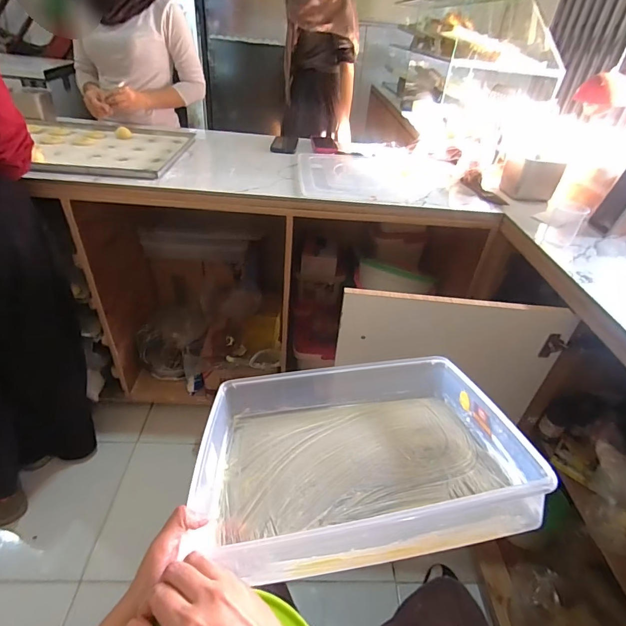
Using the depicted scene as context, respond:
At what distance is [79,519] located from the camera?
1.074 metres

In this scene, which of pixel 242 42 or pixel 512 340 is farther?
pixel 242 42

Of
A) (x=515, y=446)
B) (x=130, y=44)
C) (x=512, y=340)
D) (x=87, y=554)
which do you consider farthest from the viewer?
(x=130, y=44)

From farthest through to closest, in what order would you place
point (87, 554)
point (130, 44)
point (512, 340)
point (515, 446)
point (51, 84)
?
point (51, 84) → point (130, 44) → point (87, 554) → point (512, 340) → point (515, 446)

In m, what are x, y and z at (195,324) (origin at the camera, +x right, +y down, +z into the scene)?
(-0.384, 0.041, 1.267)

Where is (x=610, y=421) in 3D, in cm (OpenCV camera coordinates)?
(64.5, 23.5, 82.0)

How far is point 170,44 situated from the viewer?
4.254 ft

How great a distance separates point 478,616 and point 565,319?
0.507 metres

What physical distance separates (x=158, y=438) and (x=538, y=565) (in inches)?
44.25

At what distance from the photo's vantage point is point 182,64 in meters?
1.339

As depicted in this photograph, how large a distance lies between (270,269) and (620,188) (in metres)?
1.045

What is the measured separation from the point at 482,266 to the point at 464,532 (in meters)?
0.819

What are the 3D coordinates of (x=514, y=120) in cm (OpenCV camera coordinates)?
(64.4, -61.5, 122.8)

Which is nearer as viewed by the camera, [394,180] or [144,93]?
[394,180]

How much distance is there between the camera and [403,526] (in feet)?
1.190

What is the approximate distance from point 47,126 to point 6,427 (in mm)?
895

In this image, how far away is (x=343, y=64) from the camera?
5.371ft

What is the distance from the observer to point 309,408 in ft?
1.975

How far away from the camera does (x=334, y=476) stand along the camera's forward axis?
0.467 metres

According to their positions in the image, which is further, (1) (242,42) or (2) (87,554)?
(1) (242,42)

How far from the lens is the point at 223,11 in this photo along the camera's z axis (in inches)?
85.27

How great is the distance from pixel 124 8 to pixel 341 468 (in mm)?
1484

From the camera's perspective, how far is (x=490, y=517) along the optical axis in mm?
362
